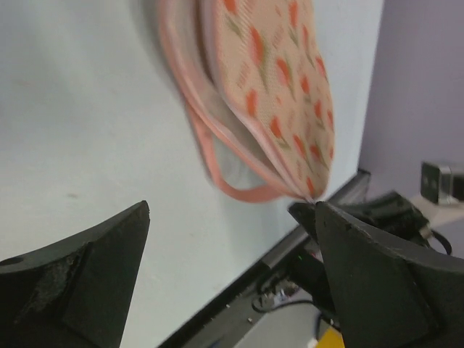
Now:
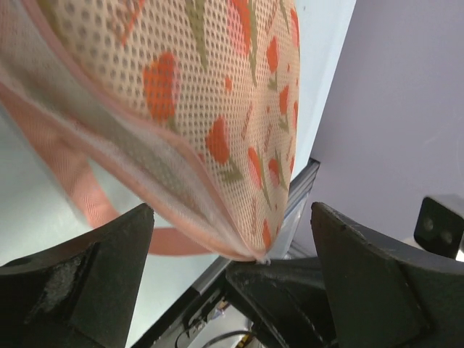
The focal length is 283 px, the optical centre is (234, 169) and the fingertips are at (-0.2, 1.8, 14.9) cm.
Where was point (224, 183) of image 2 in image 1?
[282, 147]
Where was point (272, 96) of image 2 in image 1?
[308, 107]
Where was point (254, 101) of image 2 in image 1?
[296, 111]
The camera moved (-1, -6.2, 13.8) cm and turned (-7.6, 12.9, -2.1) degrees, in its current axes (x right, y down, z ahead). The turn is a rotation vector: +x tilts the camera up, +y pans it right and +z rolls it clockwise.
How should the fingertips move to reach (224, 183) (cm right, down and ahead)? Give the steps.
Same point in image 1: (282, 147)
Lens distortion: small
Without the rotation = (282, 147) rotated by (7.6, -12.9, 2.1) degrees = (220, 110)
Disparity in y = 110 − 183 = -73 px
Pixels from centre = 110 − 169 = -59 px
Depth = (focal length × move down − pixels from centre × move ahead) ÷ disparity = (283 × (-6.2) − (-59) × 13.8) ÷ (-73) = (-1754.6 − (-814.2)) ÷ (-73) = -940.4 ÷ (-73) = 12.9 cm
Right of the camera = (x − centre x) × depth ÷ focal length = (224 − 234) × 12.9 ÷ 283 = -0.5 cm
Down from the camera = (y − centre y) × depth ÷ focal length = (183 − 169) × 12.9 ÷ 283 = 0.6 cm
Offset = (right, down, depth) − fingertips = (-0.5, 0.6, 12.9) − (-0.2, 1.8, 14.9) = (-0.3, -1.2, -2.0) cm
Would the fingertips close on that exact spot? no
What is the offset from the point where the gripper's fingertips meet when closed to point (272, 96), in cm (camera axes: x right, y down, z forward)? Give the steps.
Same point in image 1: (308, 107)
Lens distortion: small
Without the rotation = (308, 107) rotated by (7.6, -12.9, 2.1) degrees = (247, 71)
Disparity in x = 247 − 272 = -25 px
Pixels from centre = 247 − 234 = 13 px
Depth = (focal length × move right − pixels from centre × move ahead) ÷ disparity = (283 × (-1) − 13 × 13.8) ÷ (-25) = (-283 − 179.4) ÷ (-25) = -462.4 ÷ (-25) = 18.5 cm
Right of the camera = (x − centre x) × depth ÷ focal length = (272 − 234) × 18.5 ÷ 283 = 2.5 cm
Down from the camera = (y − centre y) × depth ÷ focal length = (96 − 169) × 18.5 ÷ 283 = -4.8 cm
Offset = (right, down, depth) − fingertips = (2.5, -4.8, 18.5) − (-0.2, 1.8, 14.9) = (2.7, -6.6, 3.6) cm
Would the fingertips close on that exact spot? no
